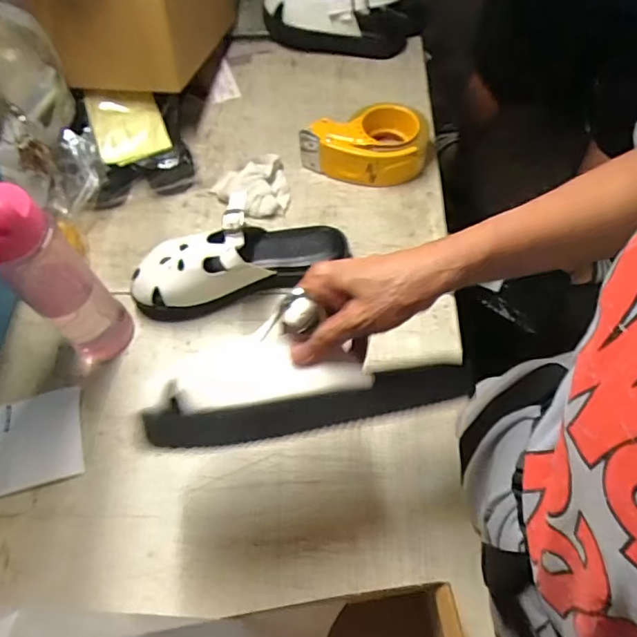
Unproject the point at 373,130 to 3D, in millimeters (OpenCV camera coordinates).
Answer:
(77, -264, 706)

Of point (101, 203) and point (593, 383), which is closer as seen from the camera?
point (593, 383)

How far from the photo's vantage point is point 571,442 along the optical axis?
245 millimetres

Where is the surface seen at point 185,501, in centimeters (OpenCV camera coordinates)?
(-13.3, 18.3, 50.4)

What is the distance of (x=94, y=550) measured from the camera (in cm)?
48.9

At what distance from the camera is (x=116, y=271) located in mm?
642

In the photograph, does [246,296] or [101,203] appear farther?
[101,203]

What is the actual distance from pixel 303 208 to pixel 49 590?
0.51 m

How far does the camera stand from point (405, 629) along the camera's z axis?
0.44 m

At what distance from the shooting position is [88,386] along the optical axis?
572 millimetres

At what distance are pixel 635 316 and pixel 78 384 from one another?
0.55m

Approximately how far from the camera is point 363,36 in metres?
0.80

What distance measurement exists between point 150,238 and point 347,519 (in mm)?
428

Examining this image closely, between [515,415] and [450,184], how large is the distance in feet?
4.34

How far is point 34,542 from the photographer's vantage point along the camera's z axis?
0.49m

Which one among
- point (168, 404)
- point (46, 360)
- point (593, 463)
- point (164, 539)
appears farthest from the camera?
point (46, 360)

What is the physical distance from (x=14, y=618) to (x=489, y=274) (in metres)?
0.40

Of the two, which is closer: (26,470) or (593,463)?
(593,463)

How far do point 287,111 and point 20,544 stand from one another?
666 millimetres

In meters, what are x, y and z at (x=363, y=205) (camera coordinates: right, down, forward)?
(0.060, -0.152, 0.680)

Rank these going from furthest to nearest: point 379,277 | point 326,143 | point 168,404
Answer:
1. point 326,143
2. point 168,404
3. point 379,277

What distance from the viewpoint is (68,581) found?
474 mm

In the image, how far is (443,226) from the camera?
0.66m
